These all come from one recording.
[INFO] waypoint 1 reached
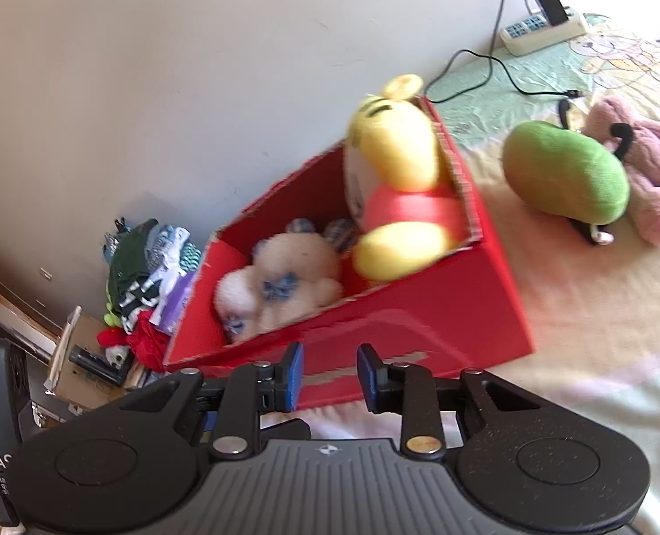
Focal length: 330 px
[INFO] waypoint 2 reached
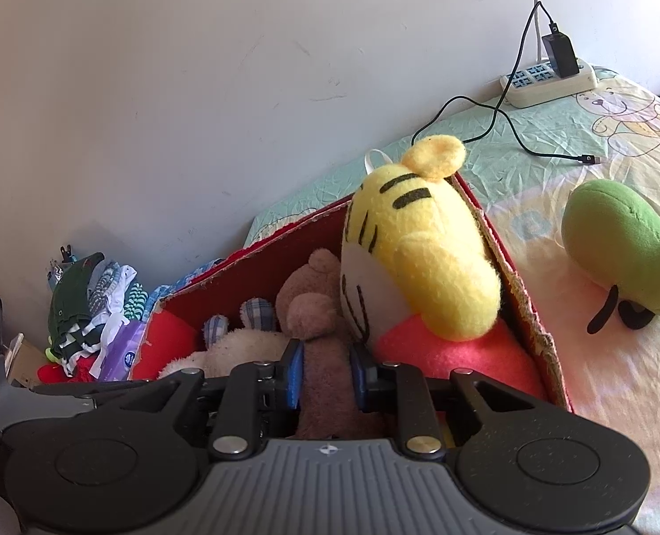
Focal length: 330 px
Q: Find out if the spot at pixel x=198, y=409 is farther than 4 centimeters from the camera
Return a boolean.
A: True
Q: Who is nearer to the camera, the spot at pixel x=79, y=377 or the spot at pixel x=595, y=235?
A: The spot at pixel x=595, y=235
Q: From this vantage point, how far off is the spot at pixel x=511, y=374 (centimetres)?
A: 9.6 centimeters
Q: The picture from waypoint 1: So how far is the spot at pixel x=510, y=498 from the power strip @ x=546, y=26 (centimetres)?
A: 61.4 centimeters
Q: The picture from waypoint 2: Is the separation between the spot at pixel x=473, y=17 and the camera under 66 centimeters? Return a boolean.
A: True
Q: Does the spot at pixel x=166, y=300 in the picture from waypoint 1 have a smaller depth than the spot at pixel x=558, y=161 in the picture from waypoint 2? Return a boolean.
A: False
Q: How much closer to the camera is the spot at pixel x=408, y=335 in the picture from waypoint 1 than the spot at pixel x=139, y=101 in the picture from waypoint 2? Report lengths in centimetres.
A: 31.0 centimeters
